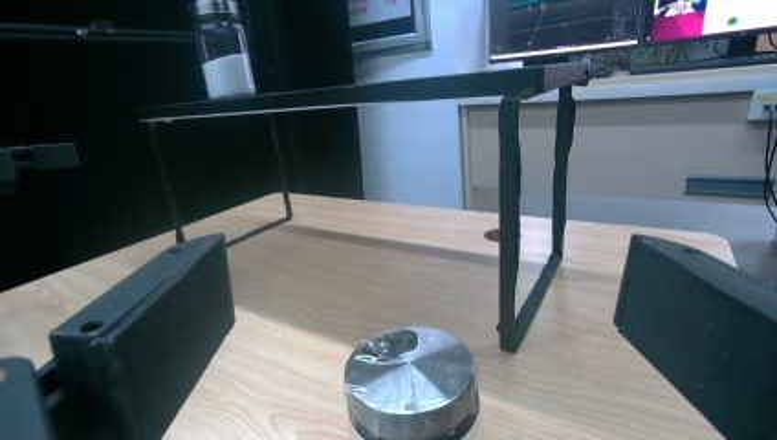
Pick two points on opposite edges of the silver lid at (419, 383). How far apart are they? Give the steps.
True span: about 4.8 cm
Edges: (345, 383), (477, 383)
Apparent span = 477 - 345 = 132 px
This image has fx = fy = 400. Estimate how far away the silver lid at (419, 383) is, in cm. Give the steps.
Depth = focal length * true span / apparent span = 400 * 4.8 / 132 = 14.5 cm
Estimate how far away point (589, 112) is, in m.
1.67
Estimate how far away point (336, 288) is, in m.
0.55
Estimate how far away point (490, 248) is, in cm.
63.9
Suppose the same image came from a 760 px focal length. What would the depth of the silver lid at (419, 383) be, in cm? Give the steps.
Depth = focal length * true span / apparent span = 760 * 4.8 / 132 = 27.6 cm
